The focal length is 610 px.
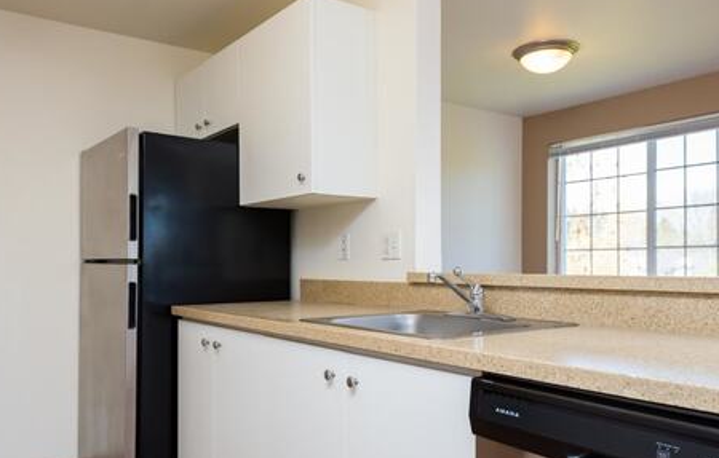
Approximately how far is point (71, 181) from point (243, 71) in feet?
3.39

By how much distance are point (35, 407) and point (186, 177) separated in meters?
1.32

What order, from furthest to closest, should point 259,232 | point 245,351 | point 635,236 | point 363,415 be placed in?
point 635,236
point 259,232
point 245,351
point 363,415

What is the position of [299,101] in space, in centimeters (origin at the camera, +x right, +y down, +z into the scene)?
(-22, -45, 221)

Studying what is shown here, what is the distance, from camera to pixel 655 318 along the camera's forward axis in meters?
1.49

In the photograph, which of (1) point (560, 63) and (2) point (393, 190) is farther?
(1) point (560, 63)

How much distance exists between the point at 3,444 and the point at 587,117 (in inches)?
164

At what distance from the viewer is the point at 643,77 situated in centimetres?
396

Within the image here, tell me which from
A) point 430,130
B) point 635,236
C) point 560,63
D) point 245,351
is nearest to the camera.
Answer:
point 245,351

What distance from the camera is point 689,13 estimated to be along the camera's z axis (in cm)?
297

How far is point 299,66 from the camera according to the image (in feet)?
7.24

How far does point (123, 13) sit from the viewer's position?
2802 mm

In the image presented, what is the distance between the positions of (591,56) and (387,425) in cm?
294

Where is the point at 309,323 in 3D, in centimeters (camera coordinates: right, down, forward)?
(-14, 26, 167)

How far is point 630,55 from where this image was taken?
3.55 meters

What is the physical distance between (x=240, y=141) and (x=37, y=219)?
1.05 m

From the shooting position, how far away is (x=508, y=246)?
4.85m

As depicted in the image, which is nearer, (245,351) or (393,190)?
(245,351)

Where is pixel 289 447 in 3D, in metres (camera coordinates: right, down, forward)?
(-0.19, 0.61, 1.67)

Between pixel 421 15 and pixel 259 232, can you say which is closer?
pixel 421 15

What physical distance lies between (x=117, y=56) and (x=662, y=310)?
8.81 ft

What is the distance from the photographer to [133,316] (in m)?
2.29

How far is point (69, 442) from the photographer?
277 centimetres
